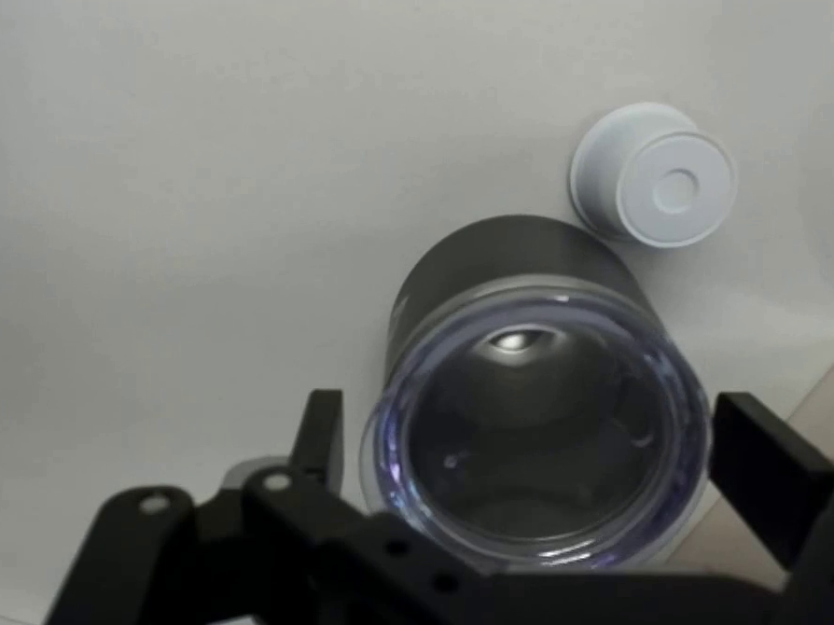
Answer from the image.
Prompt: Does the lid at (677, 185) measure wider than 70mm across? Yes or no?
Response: No

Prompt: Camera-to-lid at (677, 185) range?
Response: Around 212mm

